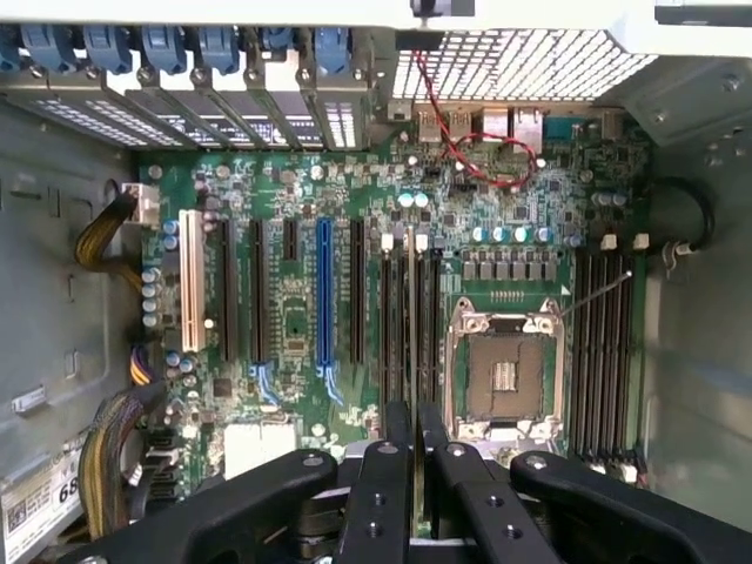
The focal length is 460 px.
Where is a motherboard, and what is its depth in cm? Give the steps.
Position in the image: (324, 287)
Edges: (143, 324), (644, 278)
Apparent size = √((644 − 143)² + (324 − 278)²) = 503 px
Physical size ≈ 32.1 cm
Distance from the camera = focal length × physical size ÷ apparent size = 460 × 32.1 ÷ 503 = 29.4 cm
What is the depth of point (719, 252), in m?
0.241
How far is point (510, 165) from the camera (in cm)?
29.2
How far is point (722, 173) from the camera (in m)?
0.235
